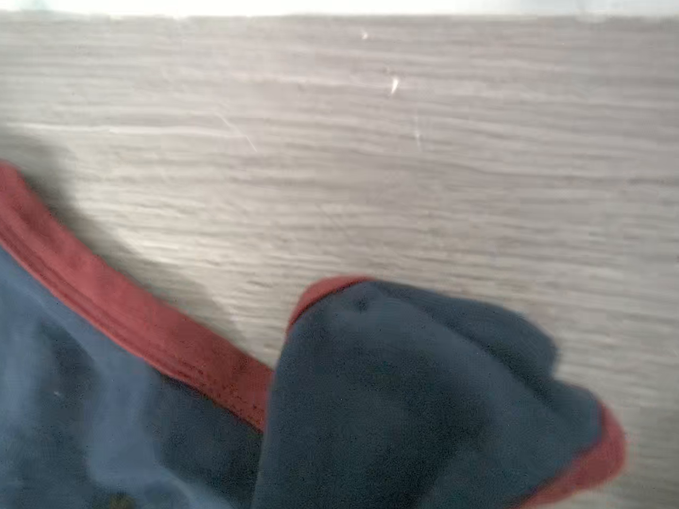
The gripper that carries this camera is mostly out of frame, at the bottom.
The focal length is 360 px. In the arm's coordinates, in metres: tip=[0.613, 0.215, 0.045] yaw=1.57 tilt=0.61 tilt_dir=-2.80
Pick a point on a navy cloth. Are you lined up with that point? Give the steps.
Navy cloth: pixel (17, 420)
Spot straight below the gripper: (307, 484)
Gap right in the picture: about -0.096 m
Gap up in the picture: about 0.016 m
Picture right, in the arm's axes = (cos(yaw), sin(yaw)) = (cos(1.57), sin(1.57)) = (0.001, 1.000)
Picture up, in the arm's axes = (-sin(yaw), cos(yaw)) = (-1.000, 0.001)
Move = gap right * picture right + gap up * picture up = -0.096 * (0.001, 1.000) + 0.016 * (-1.000, 0.001) = (-0.016, -0.096) m
New position = tip + move = (0.613, 0.215) + (-0.016, -0.096) = (0.597, 0.119) m
Distance to move = sqrt((-0.016)^2 + (-0.096)^2) = 0.097 m
Lined up (within 0.02 m)? 0.097 >= 0.02, so no
